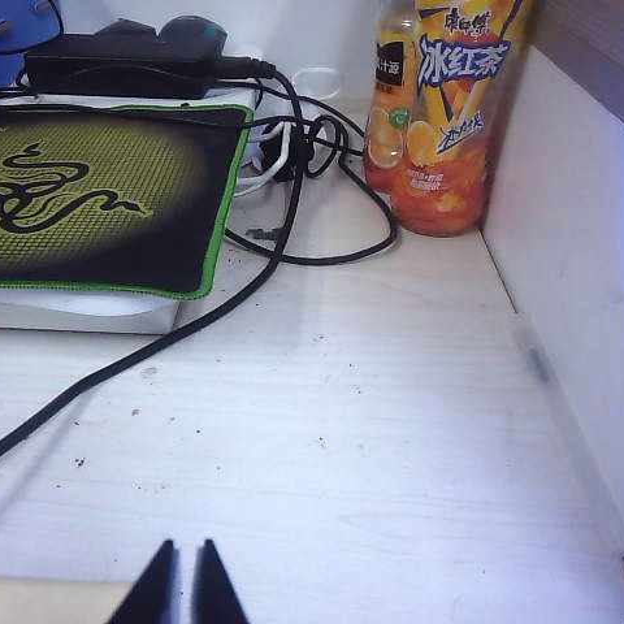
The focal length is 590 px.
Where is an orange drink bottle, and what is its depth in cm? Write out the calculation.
Pixel: (447, 116)
Edges: (411, 108), (505, 121)
Apparent span = sqrt((505 - 411)^2 + (121 - 108)^2) = 95 px
Actual span ≈ 6.4 cm
Distance from the camera = focal length * actual span / apparent span = 590 * 6.4 / 95 = 39.7 cm
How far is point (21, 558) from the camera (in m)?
0.236
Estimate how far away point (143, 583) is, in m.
0.083
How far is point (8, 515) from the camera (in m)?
0.251
